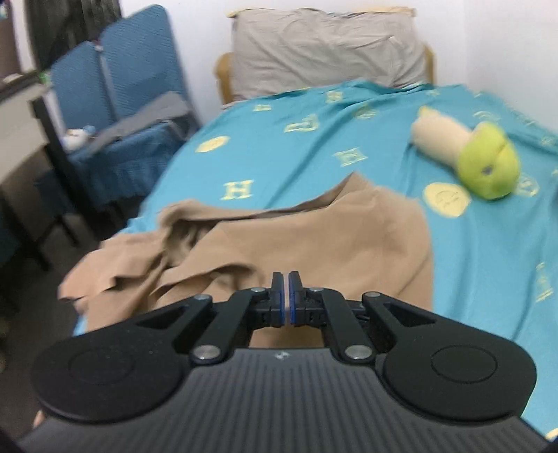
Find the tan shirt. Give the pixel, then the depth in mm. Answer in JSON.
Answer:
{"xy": [314, 237], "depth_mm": 230}

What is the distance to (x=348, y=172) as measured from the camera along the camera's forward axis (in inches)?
14.65

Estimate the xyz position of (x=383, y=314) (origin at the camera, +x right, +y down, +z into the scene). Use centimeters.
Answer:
(3.2, 3.1, 7.4)

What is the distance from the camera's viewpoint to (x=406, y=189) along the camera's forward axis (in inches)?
12.47

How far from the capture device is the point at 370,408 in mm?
38

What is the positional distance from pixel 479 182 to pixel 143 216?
0.518 metres

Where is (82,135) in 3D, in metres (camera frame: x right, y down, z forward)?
(-0.945, -0.383, 0.906)

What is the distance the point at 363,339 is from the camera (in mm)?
62

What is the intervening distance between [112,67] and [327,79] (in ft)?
3.254

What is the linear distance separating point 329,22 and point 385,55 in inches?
8.94

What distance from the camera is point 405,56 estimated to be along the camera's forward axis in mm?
689

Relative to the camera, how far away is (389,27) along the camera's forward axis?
0.672 m

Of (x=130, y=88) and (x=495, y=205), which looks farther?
(x=130, y=88)

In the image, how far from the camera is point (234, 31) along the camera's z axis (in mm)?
744

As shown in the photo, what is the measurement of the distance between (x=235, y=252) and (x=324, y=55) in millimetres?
752

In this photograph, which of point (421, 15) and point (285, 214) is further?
point (421, 15)

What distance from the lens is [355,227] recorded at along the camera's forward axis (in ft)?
0.750
